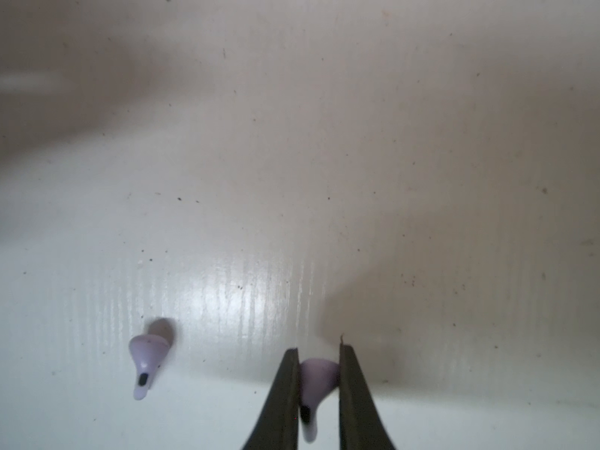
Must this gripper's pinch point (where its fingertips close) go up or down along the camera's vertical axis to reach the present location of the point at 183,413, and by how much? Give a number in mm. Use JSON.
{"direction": "down", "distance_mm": 36}

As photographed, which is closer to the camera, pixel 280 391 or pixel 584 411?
pixel 280 391

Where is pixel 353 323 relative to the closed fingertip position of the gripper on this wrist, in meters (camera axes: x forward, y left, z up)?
(0.017, -0.018, 0.007)

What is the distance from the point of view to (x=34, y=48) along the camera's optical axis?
0.12 metres

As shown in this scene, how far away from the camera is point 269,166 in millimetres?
108

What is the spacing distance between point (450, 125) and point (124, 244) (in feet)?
0.49

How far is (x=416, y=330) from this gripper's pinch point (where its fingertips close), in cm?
4.8

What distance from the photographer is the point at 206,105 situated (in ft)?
0.35

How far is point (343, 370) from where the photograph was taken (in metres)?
0.08

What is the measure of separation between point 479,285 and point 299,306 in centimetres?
7.8

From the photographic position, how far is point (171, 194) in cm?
11.4

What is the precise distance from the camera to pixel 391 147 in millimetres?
101

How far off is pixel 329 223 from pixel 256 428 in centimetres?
6.9

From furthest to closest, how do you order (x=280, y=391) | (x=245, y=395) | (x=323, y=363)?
(x=245, y=395) → (x=323, y=363) → (x=280, y=391)

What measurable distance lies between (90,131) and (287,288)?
10.8 centimetres

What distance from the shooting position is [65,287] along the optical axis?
0.13 metres

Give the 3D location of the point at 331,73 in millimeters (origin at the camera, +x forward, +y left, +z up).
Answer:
(100, -13, 58)

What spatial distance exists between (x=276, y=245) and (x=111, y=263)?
77 millimetres

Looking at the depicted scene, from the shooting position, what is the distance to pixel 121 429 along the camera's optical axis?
5.20 inches

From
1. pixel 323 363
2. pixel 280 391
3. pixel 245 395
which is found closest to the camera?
pixel 280 391

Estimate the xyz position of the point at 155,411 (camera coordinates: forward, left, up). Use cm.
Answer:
(12.9, 6.9, -8.3)

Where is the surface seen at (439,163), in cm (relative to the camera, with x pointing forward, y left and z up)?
(9.9, -5.7, 2.4)

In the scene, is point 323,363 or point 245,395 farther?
point 245,395

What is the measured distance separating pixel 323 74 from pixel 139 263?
11.2 cm

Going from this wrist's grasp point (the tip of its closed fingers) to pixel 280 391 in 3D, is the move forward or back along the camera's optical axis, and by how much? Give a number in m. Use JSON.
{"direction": "back", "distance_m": 0.020}

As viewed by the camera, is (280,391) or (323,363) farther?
(323,363)

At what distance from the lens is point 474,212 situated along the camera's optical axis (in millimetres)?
99
